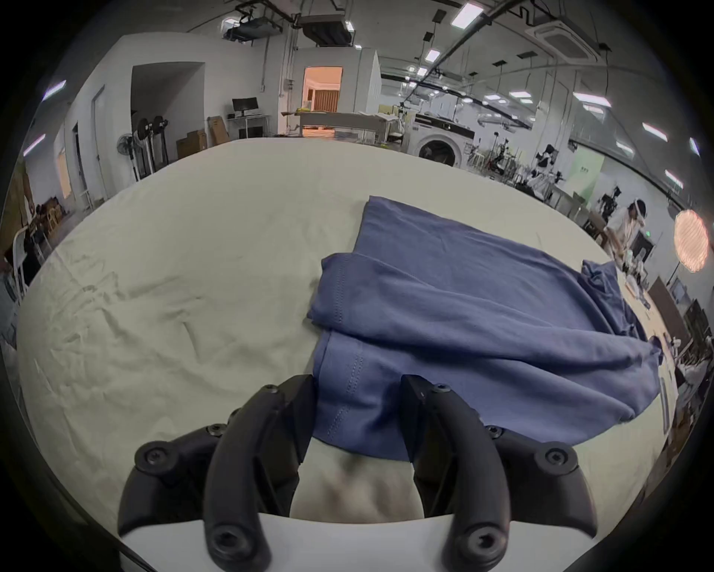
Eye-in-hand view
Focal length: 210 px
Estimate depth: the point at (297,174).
Approx. 34.3 cm.
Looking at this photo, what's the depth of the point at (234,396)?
Approx. 9.1 cm.
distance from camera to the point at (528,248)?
Approx. 22.9 cm.
